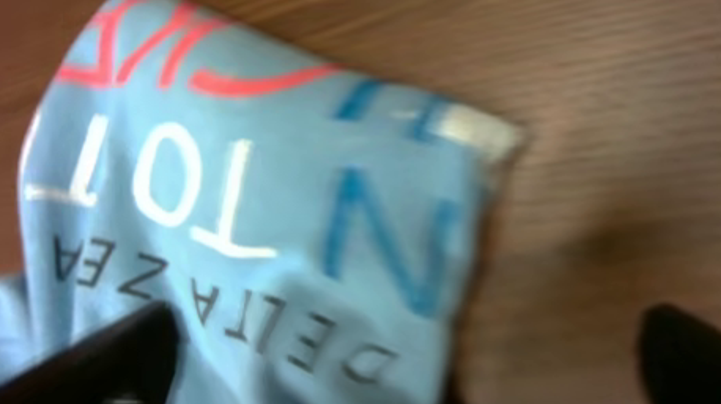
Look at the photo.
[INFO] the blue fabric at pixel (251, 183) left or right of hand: Left
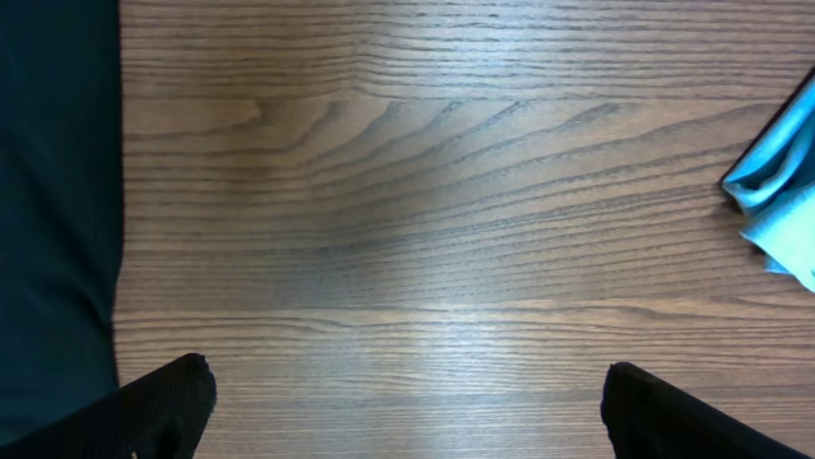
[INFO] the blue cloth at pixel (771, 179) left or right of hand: Right
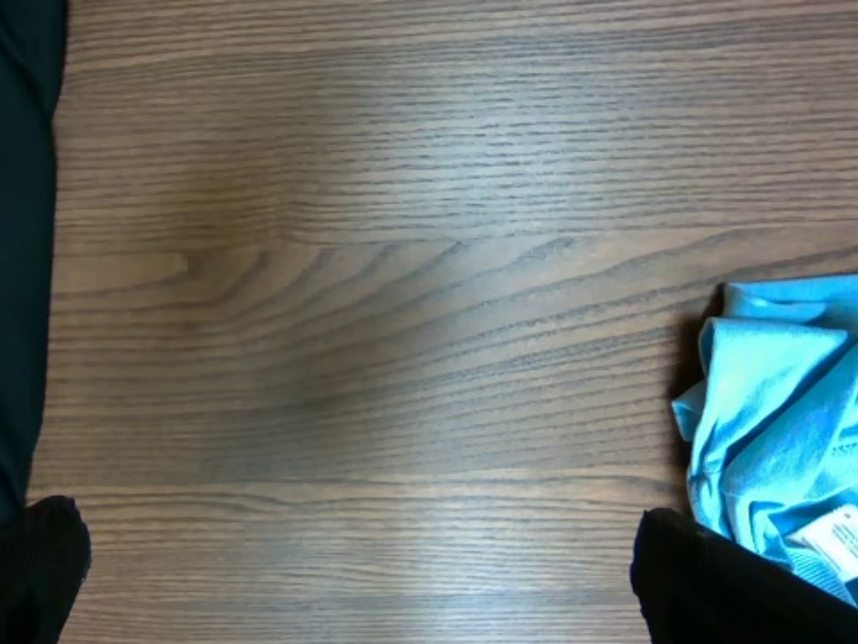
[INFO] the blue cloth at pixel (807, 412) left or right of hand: Right
